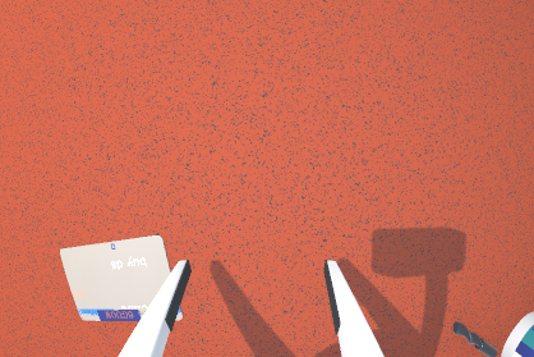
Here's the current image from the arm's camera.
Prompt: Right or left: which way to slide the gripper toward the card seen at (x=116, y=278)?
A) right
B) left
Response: B

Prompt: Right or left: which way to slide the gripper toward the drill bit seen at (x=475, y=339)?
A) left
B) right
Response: B

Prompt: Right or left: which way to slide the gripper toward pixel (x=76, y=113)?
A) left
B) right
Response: A

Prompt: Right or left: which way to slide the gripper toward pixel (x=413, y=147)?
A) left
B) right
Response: B

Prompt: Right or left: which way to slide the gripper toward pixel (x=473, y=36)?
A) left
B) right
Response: B

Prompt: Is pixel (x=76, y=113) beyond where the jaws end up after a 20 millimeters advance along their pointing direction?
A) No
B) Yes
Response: B

